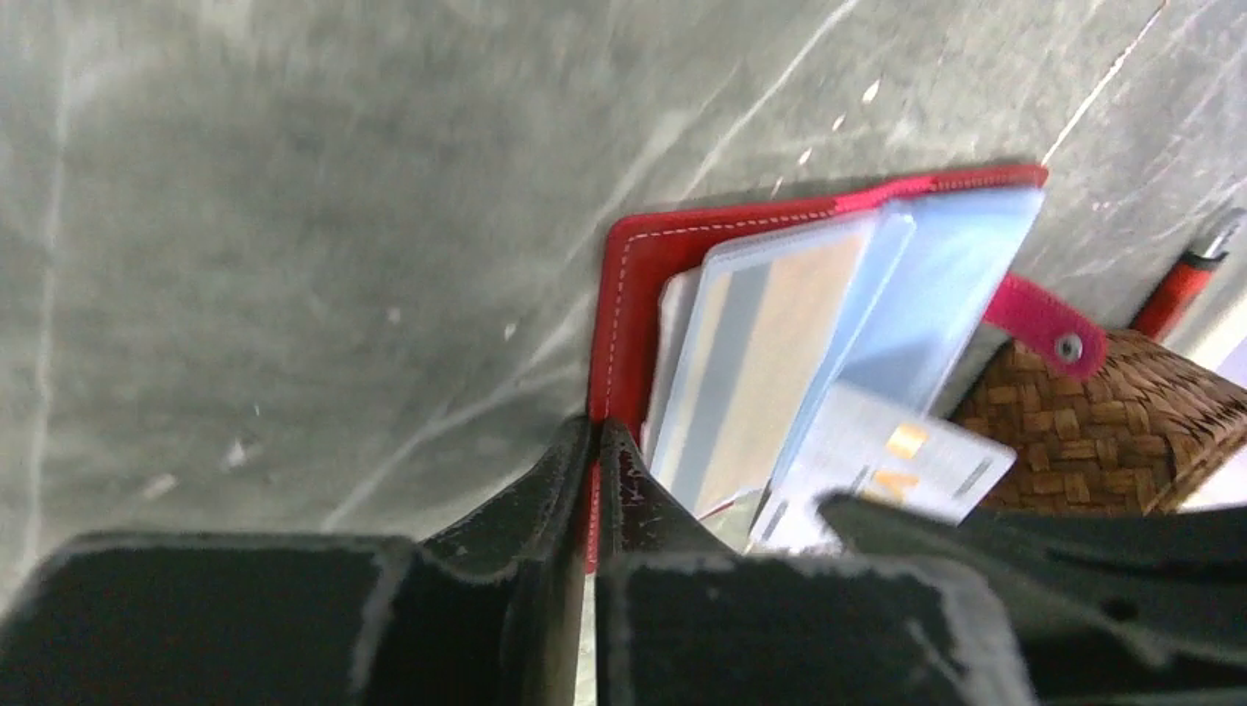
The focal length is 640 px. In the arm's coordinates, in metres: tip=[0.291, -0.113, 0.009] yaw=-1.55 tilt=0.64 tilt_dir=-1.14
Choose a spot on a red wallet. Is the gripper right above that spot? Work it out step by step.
Red wallet: pixel (660, 243)
Spot straight below the gripper: (588, 423)
Gap right in the picture ~ 0.015 m
Gap up in the picture ~ 0.045 m
Picture right, in the arm's axes = (cos(yaw), sin(yaw)) = (cos(-1.55), sin(-1.55)) = (0.021, -1.000)
Picture up, in the arm's axes = (-sin(yaw), cos(yaw)) = (1.000, 0.021)
Move = gap right * picture right + gap up * picture up = 0.015 * (0.021, -1.000) + 0.045 * (1.000, 0.021) = (0.045, -0.014) m
Target = tip + move = (0.291, -0.113) + (0.045, -0.014) = (0.336, -0.127) m
Distance to move = sqrt(0.045**2 + (-0.014)**2) = 0.047 m
Lined up (within 0.02 m)? 0.047 >= 0.02, so no
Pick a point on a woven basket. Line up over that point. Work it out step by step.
Woven basket: pixel (1124, 437)
Spot straight below the gripper: (588, 423)
Gap right in the picture ~ 0.213 m
Gap up in the picture ~ -0.071 m
Picture right, in the arm's axes = (cos(yaw), sin(yaw)) = (cos(-1.55), sin(-1.55)) = (0.021, -1.000)
Picture up, in the arm's axes = (-sin(yaw), cos(yaw)) = (1.000, 0.021)
Move = gap right * picture right + gap up * picture up = 0.213 * (0.021, -1.000) + (-0.071) * (1.000, 0.021) = (-0.067, -0.214) m
Target = tip + move = (0.291, -0.113) + (-0.067, -0.214) = (0.224, -0.327) m
Distance to move = sqrt((-0.067)**2 + (-0.214)**2) = 0.224 m
Lined up before moving (within 0.02 m)? 0.224 >= 0.02, so no
